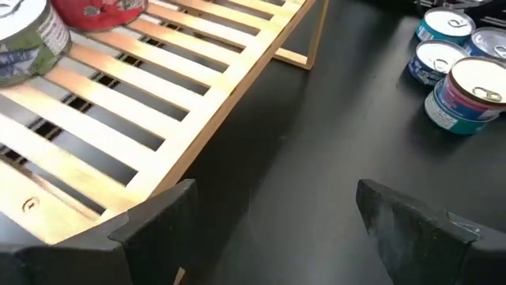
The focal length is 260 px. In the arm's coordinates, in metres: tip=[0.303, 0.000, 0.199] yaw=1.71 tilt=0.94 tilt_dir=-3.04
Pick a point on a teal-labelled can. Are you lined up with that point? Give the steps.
Teal-labelled can: at (461, 126)
Where the gripper would land, going straight down: (258, 267)
Gap right in the image ≈ 0.283 m
Gap up in the image ≈ 0.172 m
Image right, in the arm's axes = (cos(yaw), sin(yaw)) = (cos(1.71), sin(1.71)) = (-0.139, 0.990)
Image up, in the arm's axes = (-sin(yaw), cos(yaw)) = (-0.990, -0.139)
Move = gap right × image right + gap up × image up = 0.283 × (-0.139, 0.990) + 0.172 × (-0.990, -0.139) = (-0.210, 0.256) m
Target = tip + move = (0.303, 0.000) + (-0.210, 0.256) = (0.093, 0.256) m
Length of the move = √((-0.210)² + 0.256²) = 0.331 m
Lined up (within 0.02 m)? 0.331 ≥ 0.02, so no
